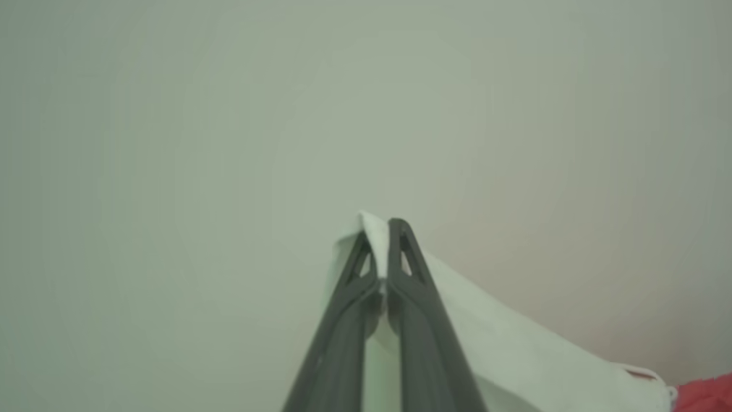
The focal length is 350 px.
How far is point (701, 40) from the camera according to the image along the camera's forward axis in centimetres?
42.8

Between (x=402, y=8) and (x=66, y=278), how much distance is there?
0.352 metres

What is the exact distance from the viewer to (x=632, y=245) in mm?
412

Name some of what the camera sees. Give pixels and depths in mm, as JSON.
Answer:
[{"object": "pale wall", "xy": [132, 127], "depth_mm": 235}]

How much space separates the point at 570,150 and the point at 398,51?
23.1 centimetres

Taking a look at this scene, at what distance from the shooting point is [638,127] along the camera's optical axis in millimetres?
424

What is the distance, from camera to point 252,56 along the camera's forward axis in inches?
11.70

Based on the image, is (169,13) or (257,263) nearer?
(257,263)

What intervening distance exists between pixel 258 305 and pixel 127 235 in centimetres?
9.8

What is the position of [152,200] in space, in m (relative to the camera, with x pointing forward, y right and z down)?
(0.236, -0.142, -0.003)

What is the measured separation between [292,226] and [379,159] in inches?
3.37

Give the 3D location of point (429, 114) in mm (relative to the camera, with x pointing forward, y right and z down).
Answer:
(316, 58, -82)

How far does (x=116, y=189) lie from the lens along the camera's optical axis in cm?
23.1

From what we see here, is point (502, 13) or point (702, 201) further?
point (702, 201)

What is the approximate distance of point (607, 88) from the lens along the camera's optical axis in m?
0.406

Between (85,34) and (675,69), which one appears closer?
(85,34)

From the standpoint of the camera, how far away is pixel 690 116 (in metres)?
0.441

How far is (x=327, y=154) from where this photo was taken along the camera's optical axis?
0.881 feet
